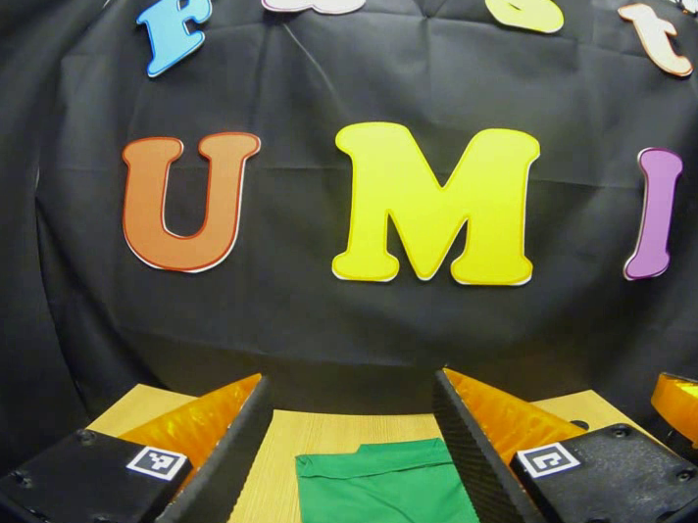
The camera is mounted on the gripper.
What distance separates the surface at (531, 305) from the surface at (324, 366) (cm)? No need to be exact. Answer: My estimate is 35 centimetres.
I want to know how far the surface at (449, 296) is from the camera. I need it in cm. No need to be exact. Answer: 45 centimetres from the camera.
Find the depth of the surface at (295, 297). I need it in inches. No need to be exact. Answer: The depth is 18 inches.
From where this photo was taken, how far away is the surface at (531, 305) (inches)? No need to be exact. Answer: I'd estimate 18 inches.
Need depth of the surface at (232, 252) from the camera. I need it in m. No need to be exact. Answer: 0.44 metres, roughly.
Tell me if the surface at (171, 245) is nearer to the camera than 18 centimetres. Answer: No
